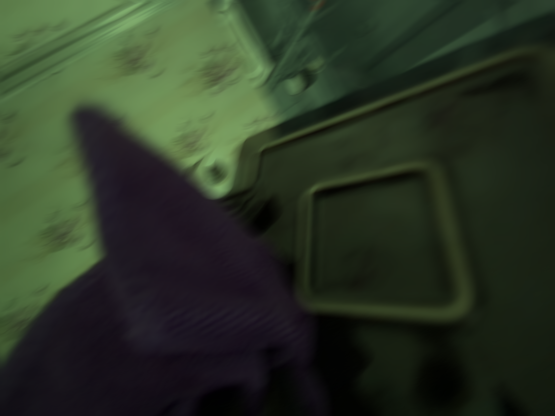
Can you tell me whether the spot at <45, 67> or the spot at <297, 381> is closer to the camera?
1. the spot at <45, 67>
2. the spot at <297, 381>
2
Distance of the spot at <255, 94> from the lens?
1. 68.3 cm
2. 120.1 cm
1
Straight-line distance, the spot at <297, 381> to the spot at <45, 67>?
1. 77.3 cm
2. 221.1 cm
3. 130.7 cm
1
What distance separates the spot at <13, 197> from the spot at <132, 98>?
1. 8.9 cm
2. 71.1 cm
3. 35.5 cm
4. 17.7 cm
3
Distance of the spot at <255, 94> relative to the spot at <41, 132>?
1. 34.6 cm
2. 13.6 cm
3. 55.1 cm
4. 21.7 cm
3
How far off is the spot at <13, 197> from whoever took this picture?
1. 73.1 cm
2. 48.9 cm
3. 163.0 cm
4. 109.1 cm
2
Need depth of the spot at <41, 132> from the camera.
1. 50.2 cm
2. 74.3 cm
1
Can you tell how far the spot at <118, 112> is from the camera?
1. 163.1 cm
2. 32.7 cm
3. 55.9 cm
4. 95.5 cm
3
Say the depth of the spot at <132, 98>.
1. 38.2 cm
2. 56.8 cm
2
